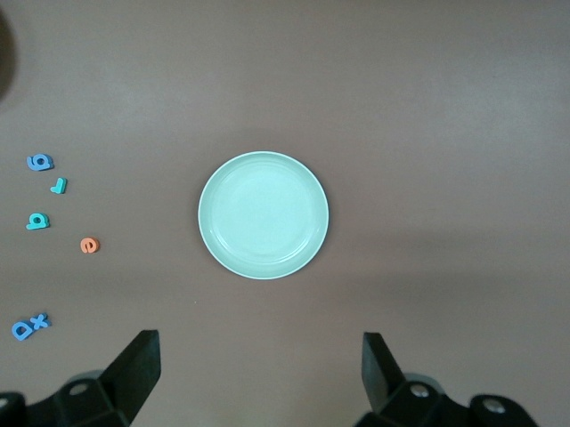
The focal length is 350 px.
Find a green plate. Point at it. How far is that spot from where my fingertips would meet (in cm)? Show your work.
Where the fingertips would meet: at (264, 340), depth ≈ 16.4 cm
Green plate: at (264, 206), depth ≈ 54.5 cm
Ahead = object depth - fingertip depth = 54.5 - 16.4 = 38.1 cm
Right of the fingertips ≈ -2.6 cm
Down from the fingertips ≈ -7.2 cm
Distance = √(ahead² + right² + down²) = √(38.1² + (-2.6)² + (-7.2)²) = 38.9 cm
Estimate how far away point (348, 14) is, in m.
0.501
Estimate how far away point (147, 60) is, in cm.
51.1
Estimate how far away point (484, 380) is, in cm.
59.7
